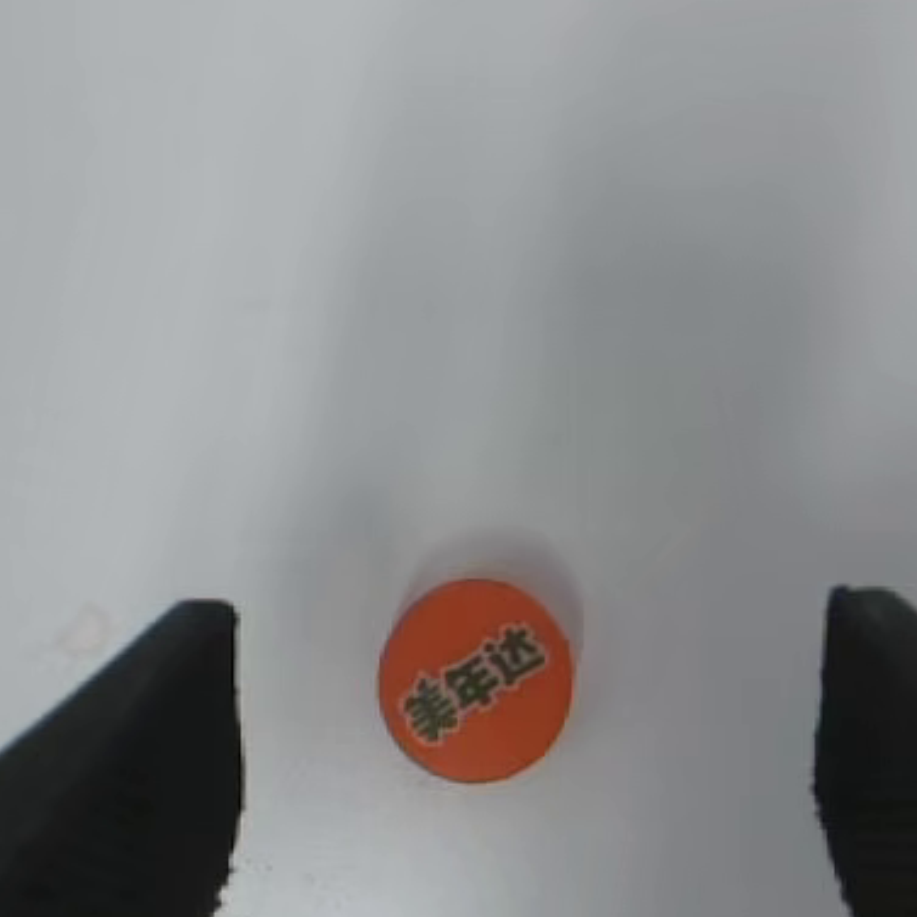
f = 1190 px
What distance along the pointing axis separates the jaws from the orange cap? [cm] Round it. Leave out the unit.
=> 4
